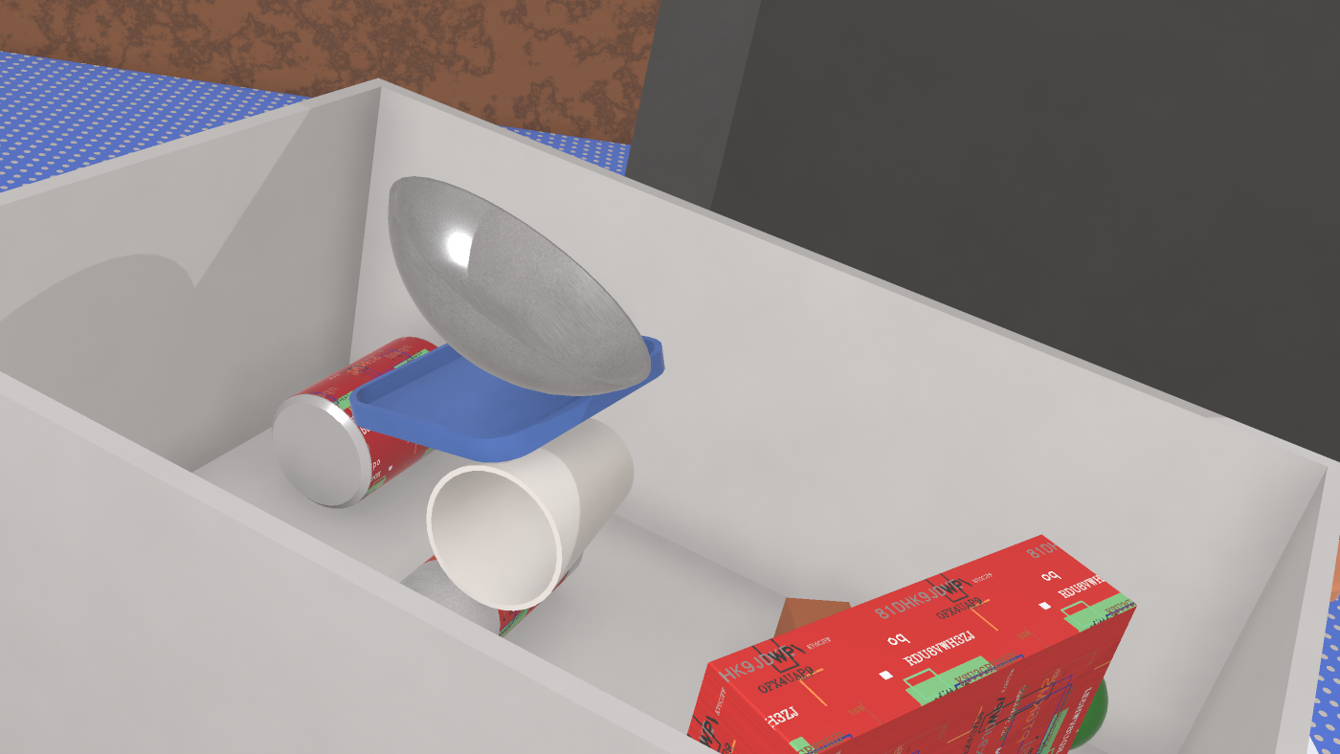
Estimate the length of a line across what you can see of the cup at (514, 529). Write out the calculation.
Actual span ≈ 11.3 cm
Edges: (436, 558), (631, 486)
Apparent span = √((631 − 436)² + (558 − 486)²) = 208 px
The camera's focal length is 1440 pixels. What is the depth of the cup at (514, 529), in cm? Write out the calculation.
Distance from the camera = focal length × actual span ÷ apparent span = 1440 × 11.3 ÷ 208 = 78.2 cm
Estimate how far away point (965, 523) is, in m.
0.815
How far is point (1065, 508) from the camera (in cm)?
78.4
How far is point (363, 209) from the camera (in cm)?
92.6
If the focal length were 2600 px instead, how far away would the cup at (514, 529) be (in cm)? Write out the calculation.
Distance from the camera = focal length × actual span ÷ apparent span = 2600 × 11.3 ÷ 208 = 141.3 cm
